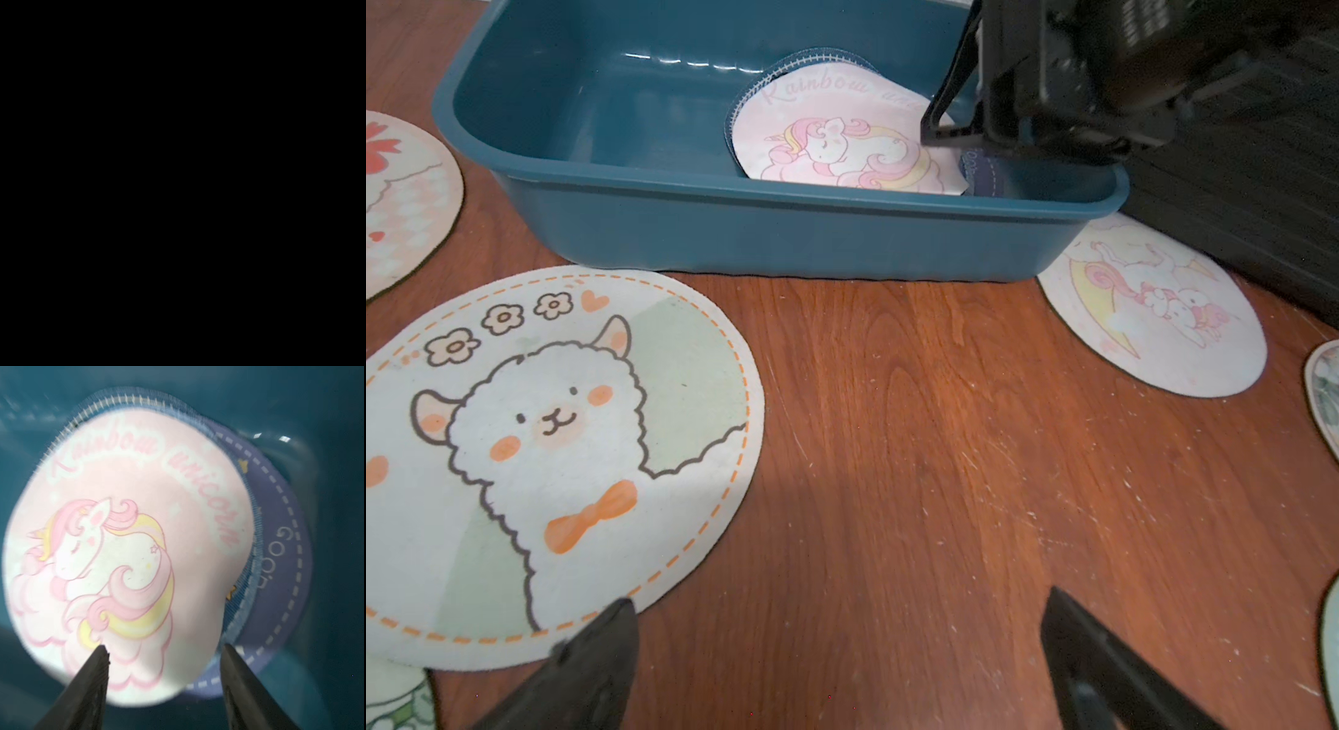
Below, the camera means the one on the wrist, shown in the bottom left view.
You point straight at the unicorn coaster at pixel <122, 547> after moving 29 mm left and 21 mm up.
